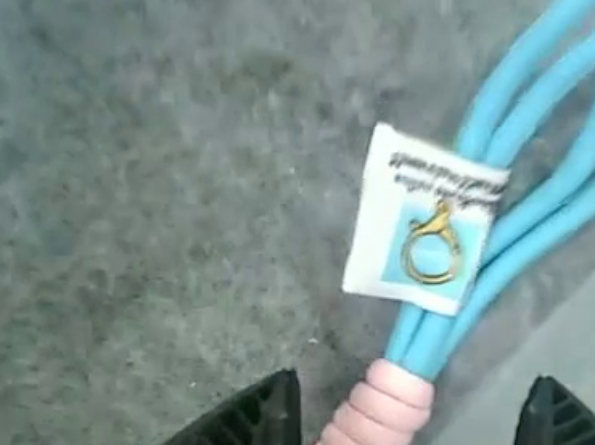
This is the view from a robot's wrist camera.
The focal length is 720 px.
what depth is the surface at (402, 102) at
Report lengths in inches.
Depth: 5.6 inches.
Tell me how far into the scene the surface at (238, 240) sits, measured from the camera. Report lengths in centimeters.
Approximately 14.4 centimeters.
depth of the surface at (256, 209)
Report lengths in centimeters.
Around 14.4 centimeters.
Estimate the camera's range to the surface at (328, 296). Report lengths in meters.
About 0.145 meters from the camera.
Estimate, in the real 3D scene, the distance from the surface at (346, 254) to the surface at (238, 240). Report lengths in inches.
It's about 0.8 inches.
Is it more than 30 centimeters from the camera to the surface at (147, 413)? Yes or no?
No
